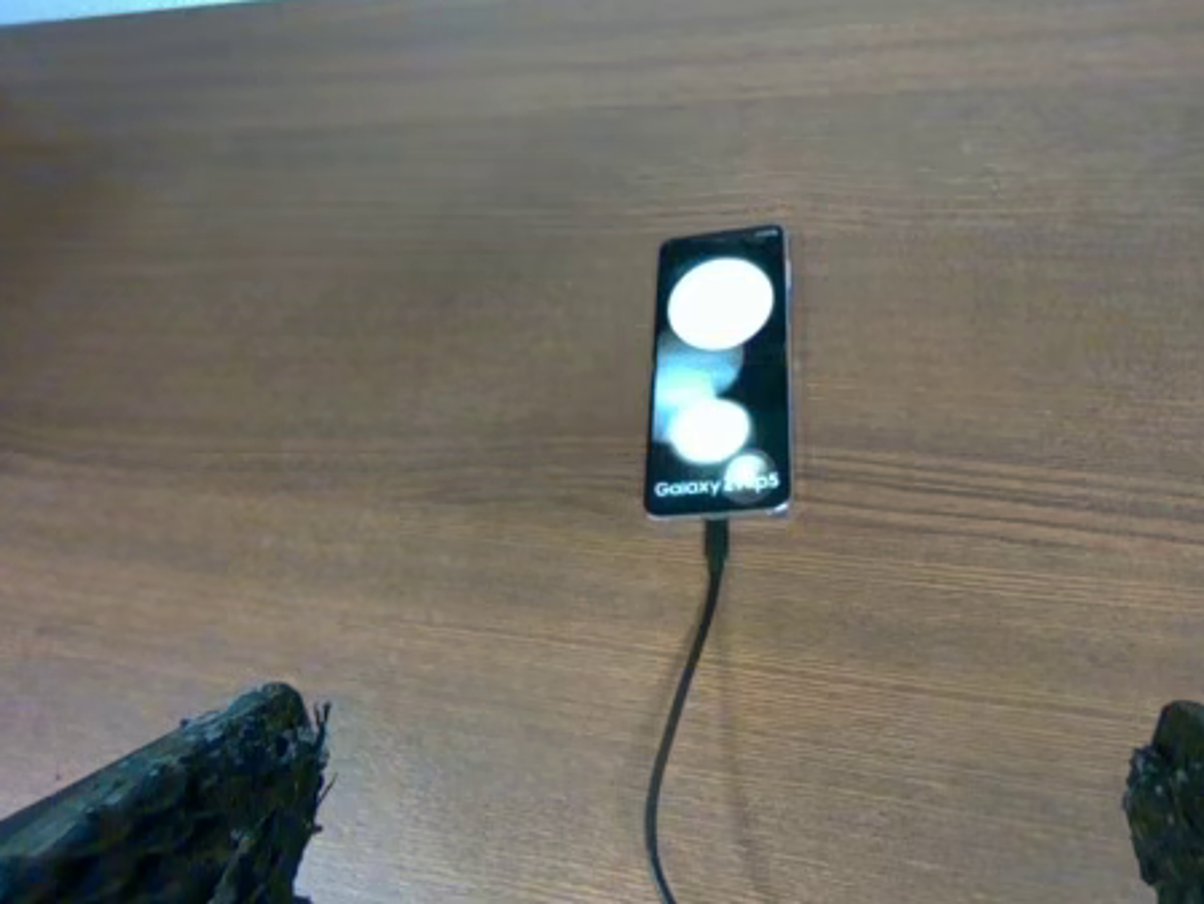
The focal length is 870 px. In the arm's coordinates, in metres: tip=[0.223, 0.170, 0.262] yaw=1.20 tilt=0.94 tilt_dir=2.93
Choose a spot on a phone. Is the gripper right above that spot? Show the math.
Phone: at (722, 296)
Spot straight below the gripper: (896, 847)
Gap right in the picture ≈ -0.070 m
Gap up in the picture ≈ 0.263 m
Picture right, in the arm's axes = (cos(yaw), sin(yaw)) = (cos(1.20), sin(1.20)) = (0.362, 0.932)
Picture up, in the arm's axes = (-sin(yaw), cos(yaw)) = (-0.932, 0.362)
Move = gap right × picture right + gap up × picture up = -0.070 × (0.362, 0.932) + 0.263 × (-0.932, 0.362) = (-0.270, 0.030) m
New position = tip + move = (0.223, 0.170) + (-0.270, 0.030) = (-0.047, 0.200) m
Length of the move = √((-0.270)² + 0.030²) = 0.272 m
Lined up (within 0.02 m)? 0.272 ≥ 0.02, so no
